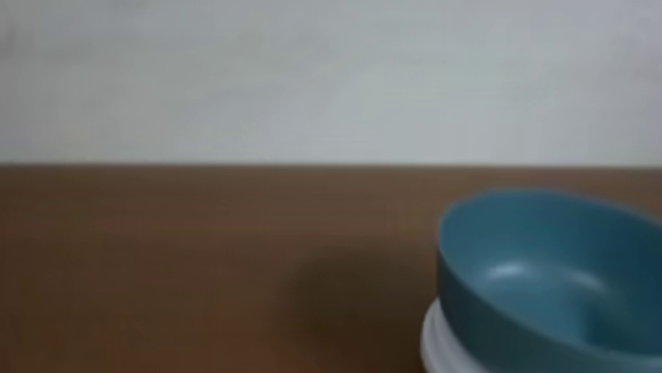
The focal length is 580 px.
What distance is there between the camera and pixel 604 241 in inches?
16.21

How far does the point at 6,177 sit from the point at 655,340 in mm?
583

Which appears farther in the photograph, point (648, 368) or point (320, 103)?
point (320, 103)

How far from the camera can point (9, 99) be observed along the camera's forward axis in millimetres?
560

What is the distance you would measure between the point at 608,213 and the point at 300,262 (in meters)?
0.23

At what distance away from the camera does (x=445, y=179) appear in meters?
0.68

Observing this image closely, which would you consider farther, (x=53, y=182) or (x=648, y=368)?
(x=53, y=182)

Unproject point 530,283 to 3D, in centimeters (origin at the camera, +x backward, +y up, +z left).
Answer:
(-42.2, -7.0, -14.1)

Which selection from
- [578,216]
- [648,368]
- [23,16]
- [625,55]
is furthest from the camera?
[625,55]

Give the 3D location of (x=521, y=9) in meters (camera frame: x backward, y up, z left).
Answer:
(-0.637, 0.185, -0.198)

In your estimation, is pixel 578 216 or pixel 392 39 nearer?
pixel 578 216

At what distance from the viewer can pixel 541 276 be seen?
0.42m

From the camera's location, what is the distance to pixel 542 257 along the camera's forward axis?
426mm

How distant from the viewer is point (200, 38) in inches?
22.69

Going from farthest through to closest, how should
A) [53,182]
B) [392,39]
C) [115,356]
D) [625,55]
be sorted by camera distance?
[625,55] → [392,39] → [53,182] → [115,356]

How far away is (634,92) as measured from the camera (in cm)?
71.3

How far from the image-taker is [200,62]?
1.926 feet

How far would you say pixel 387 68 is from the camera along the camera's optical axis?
634 mm

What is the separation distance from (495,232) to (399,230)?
15.2cm

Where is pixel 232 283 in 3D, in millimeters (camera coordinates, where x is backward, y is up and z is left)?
(-452, -78, 80)

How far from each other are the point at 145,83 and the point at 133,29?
0.06 m

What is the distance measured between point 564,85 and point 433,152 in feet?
0.54
